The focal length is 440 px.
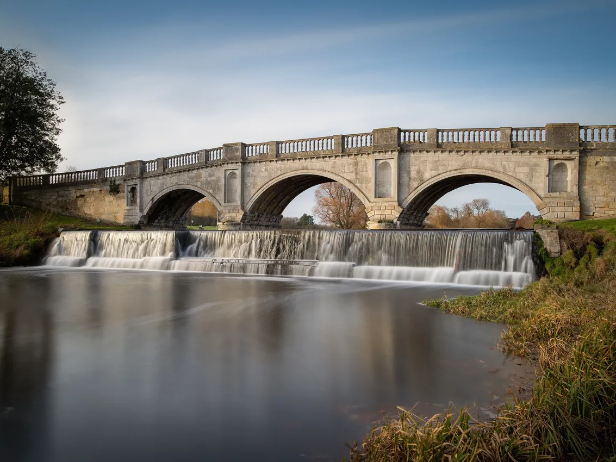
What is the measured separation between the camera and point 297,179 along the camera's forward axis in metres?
25.6

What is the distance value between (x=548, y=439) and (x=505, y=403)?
1.81ft

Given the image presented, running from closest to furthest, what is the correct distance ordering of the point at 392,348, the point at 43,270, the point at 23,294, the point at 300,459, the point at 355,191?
the point at 300,459, the point at 392,348, the point at 23,294, the point at 43,270, the point at 355,191

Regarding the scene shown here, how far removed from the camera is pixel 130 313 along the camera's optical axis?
738cm

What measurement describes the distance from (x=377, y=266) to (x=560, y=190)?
1032 centimetres

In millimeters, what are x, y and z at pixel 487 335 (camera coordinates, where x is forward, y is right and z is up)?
(5535, 2215, -1288)

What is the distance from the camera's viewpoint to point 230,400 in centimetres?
347

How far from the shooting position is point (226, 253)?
1622 cm

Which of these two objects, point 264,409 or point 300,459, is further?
point 264,409

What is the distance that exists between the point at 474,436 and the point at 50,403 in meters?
3.08

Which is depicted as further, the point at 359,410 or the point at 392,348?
the point at 392,348

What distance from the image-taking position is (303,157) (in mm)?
23854

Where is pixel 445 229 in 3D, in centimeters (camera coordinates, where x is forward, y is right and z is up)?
(1358, 418, 4)

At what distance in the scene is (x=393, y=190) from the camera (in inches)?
837

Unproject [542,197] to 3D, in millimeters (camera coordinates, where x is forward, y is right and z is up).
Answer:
(18850, 9804, 1424)

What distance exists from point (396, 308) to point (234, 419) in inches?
199

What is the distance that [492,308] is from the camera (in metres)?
6.69

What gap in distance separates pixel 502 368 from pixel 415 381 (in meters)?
0.96

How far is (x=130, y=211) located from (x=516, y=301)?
27542mm

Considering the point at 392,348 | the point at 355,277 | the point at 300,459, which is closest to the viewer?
the point at 300,459

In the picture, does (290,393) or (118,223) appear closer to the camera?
(290,393)

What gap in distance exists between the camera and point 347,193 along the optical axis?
3529 cm

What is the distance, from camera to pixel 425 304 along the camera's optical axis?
7951mm
